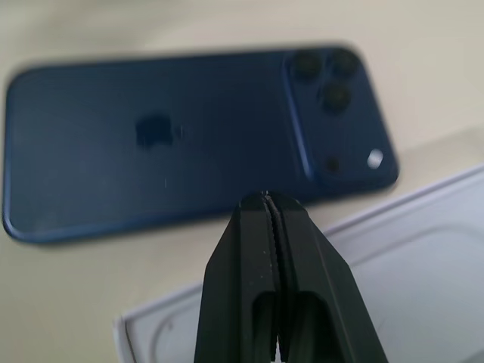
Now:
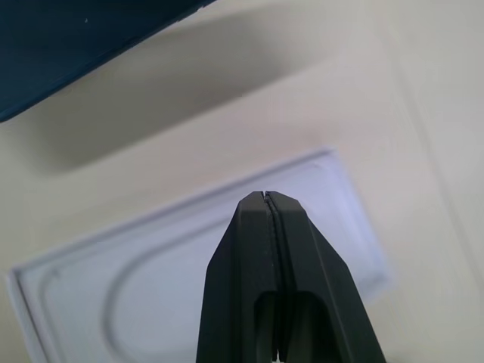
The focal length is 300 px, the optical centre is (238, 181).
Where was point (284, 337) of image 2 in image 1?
on the gripper
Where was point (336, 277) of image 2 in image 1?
on the gripper
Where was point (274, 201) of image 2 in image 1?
on the gripper
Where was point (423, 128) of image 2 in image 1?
out of view
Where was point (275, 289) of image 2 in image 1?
on the gripper
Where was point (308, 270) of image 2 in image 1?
on the gripper
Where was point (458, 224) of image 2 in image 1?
out of view
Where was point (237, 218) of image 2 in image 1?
on the gripper
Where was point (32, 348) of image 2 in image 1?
out of view
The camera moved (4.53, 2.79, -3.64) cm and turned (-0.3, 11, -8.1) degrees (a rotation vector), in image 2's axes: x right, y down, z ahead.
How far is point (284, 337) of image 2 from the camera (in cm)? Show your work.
Same point in image 1: it moves with the camera, so can't triangulate
Estimated depth ≈ 6.4 cm
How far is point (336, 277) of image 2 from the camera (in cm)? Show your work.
Same point in image 1: it moves with the camera, so can't triangulate
Estimated depth ≈ 6.3 cm
